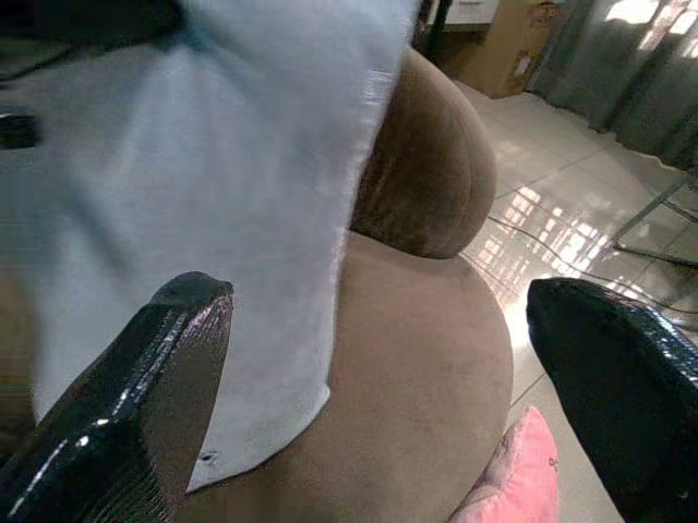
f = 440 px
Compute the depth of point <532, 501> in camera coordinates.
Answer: Its depth is about 20.3 in.
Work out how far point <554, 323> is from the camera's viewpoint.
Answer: Roughly 3.7 in from the viewpoint.
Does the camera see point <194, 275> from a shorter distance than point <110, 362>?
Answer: no
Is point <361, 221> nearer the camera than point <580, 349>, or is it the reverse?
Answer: Point <580, 349> is closer to the camera.
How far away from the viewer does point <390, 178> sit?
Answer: Close to 27.2 in.
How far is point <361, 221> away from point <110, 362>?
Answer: Around 27.0 in.
